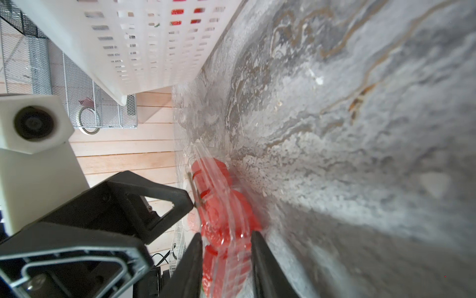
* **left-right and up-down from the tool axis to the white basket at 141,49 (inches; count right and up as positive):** (-2.7, 3.7)
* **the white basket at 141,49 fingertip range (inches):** 5.6
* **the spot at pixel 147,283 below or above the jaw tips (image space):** below
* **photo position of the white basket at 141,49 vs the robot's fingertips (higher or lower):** higher
